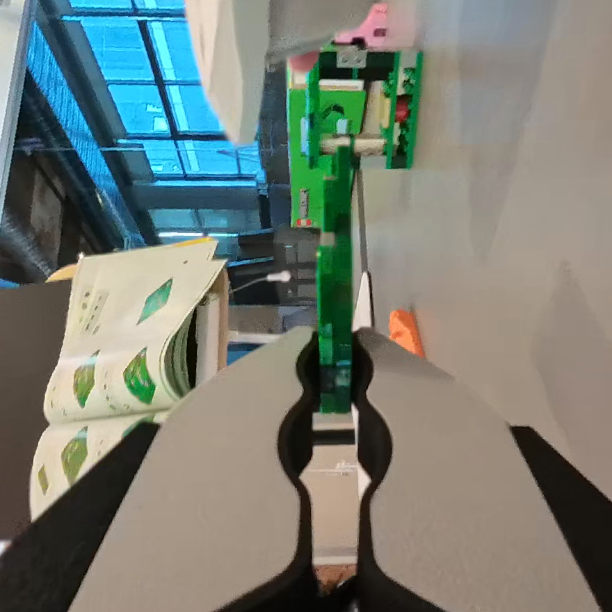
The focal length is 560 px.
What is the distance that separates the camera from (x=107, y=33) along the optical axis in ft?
17.234

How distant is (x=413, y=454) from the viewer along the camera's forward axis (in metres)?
0.086

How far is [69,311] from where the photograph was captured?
0.640 metres

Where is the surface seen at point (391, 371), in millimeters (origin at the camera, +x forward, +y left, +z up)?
(109, -17, -14)

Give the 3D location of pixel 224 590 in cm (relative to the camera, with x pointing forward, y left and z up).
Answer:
(6.5, 1.0, -3.5)

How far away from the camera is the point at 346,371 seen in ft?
0.383

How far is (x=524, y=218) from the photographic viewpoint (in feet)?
0.600

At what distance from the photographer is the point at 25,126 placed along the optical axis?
4664mm

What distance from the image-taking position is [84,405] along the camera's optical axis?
559mm

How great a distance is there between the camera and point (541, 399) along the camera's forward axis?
16.4 centimetres

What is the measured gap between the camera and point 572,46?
0.511ft

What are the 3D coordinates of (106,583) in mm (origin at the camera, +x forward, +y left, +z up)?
(67, 24, -35)
